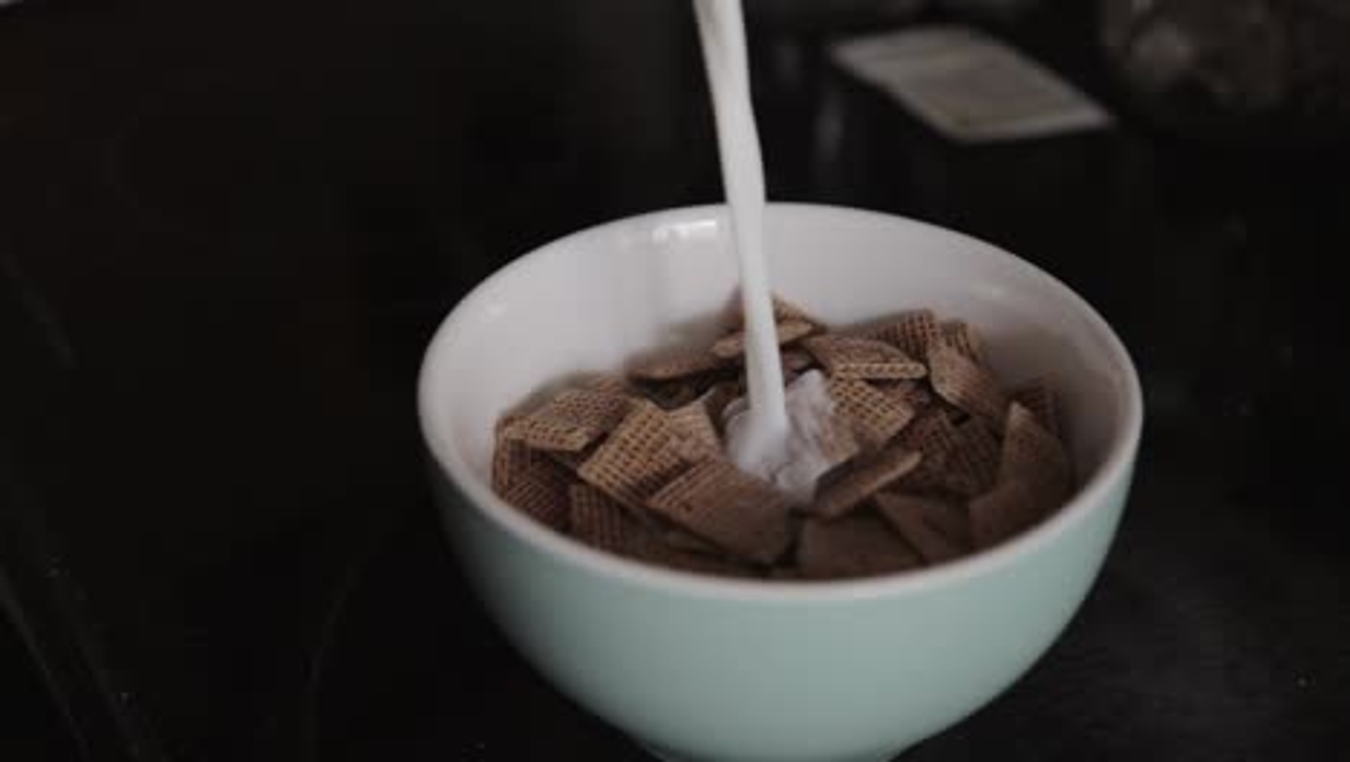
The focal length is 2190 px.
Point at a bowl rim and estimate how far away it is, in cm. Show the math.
Location: (731, 584)
Edges: (419, 428), (1129, 463)
Apparent size = sqrt((1129 - 419)^2 + (463 - 428)^2) = 711 px
Actual size: about 14.2 cm
Depth = focal length * actual size / apparent size = 2190 * 14.2 / 711 = 43.7 cm
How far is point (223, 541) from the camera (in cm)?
55.8
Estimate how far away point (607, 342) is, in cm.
54.7
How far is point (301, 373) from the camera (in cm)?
61.7
